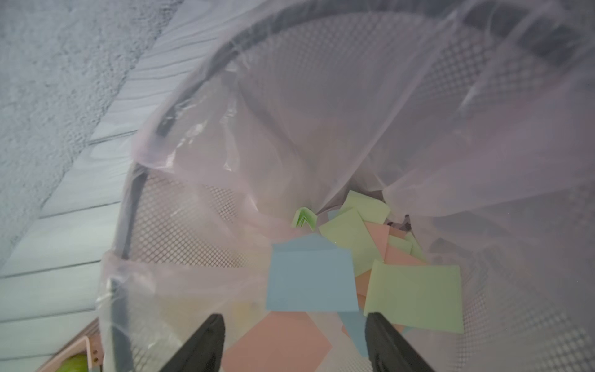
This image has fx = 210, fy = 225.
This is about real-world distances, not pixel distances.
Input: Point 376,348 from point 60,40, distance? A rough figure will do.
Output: 12 inches
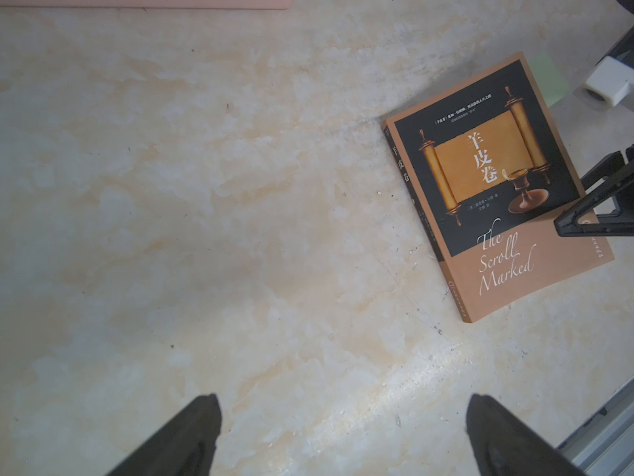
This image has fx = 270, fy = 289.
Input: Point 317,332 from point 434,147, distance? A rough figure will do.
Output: 8 inches
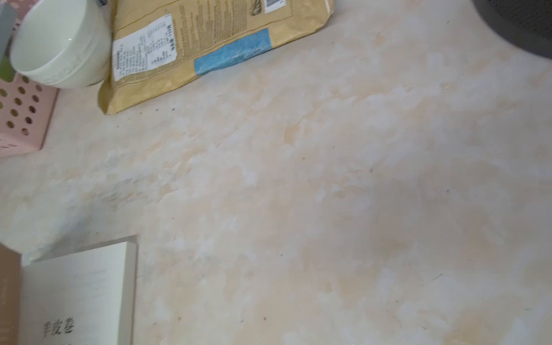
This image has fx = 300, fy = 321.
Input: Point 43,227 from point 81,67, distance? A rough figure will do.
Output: 7 inches
